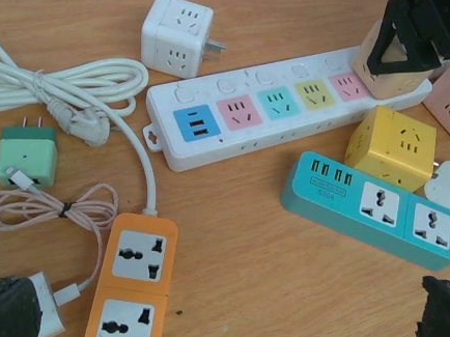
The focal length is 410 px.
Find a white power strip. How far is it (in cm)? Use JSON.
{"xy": [212, 118], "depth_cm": 36.2}
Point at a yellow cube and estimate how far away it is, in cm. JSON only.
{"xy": [391, 145], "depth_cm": 34.7}
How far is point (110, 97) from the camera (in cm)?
37.1
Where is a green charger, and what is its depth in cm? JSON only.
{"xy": [27, 147], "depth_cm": 31.9}
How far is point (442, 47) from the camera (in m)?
0.30
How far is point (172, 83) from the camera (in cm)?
37.6
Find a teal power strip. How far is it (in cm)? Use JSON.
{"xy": [327, 192], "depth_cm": 34.5}
